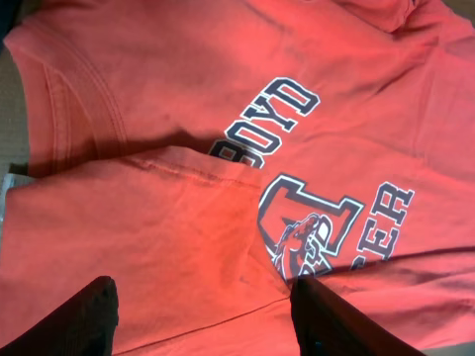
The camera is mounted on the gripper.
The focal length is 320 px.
What lateral offset do the fingertips have to make up to be aligned with the orange-red garment at (351, 94)? right 0.124 metres
If I want the jaws centered on the orange-red garment at (351, 94) vertically in the wrist view, how far up or down do I go? up 0.017 metres
How far must the end effector move forward until its tips are level with the orange-red garment at (351, 94)? 0.202 metres
